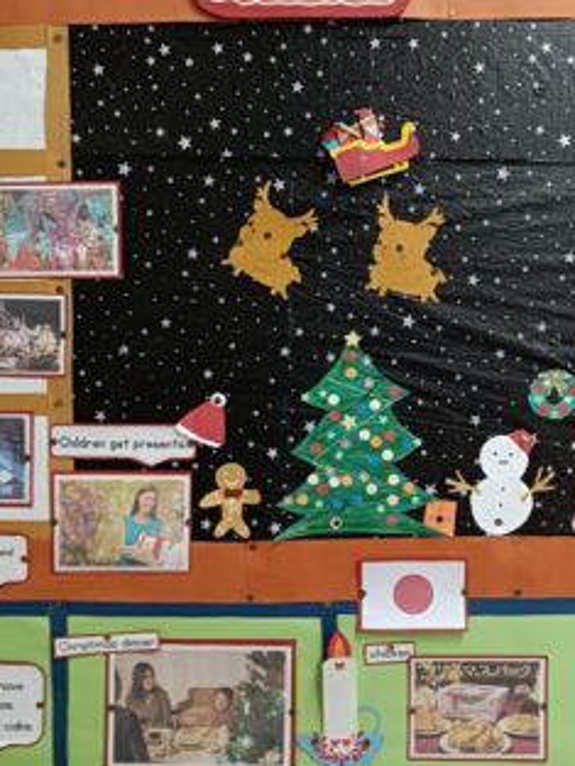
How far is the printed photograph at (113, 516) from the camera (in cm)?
138.3
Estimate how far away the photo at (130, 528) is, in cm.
138.3
